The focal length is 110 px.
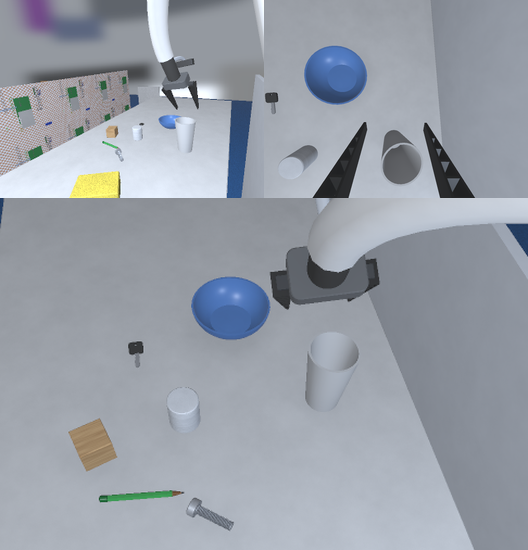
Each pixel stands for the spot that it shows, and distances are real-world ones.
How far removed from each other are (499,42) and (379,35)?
27.6cm

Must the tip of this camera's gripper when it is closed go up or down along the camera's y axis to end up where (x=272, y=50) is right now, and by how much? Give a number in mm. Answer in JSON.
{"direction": "up", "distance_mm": 143}

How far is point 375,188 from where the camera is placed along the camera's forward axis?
28.3 cm

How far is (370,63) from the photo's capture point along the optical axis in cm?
28.0

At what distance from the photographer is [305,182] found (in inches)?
10.21

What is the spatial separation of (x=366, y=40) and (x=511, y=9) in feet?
1.012

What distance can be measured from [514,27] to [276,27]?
497 millimetres

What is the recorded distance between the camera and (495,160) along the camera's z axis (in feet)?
0.945

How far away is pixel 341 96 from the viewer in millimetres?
258

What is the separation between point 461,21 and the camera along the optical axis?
0.357 meters

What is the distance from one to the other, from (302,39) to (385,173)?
0.328 meters

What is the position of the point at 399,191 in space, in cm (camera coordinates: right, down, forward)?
(0.8, 23.7, 29.2)

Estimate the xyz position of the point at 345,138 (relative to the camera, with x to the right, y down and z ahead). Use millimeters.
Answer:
(-121, 95, 272)

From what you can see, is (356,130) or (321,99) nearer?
(321,99)

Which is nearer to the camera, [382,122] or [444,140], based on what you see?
[382,122]

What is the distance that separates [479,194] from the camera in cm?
34.6

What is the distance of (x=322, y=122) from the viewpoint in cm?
26.4

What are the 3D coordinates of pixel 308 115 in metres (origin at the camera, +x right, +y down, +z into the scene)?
(-0.198, 0.038, 0.260)

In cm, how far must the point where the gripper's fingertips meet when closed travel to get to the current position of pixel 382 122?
13.7

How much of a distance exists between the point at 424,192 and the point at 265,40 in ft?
1.704

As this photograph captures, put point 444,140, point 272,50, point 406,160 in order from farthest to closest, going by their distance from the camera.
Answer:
point 444,140 → point 272,50 → point 406,160

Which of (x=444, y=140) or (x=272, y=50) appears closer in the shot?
(x=272, y=50)

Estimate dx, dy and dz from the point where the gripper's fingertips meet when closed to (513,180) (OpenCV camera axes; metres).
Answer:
(0.260, 0.145, 0.099)

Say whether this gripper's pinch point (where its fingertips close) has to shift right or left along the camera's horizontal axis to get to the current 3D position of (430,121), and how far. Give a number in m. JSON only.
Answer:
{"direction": "right", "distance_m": 0.094}

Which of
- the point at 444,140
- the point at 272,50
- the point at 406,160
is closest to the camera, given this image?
the point at 406,160

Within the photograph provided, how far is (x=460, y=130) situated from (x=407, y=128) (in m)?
0.232

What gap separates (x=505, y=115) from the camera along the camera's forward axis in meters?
0.256
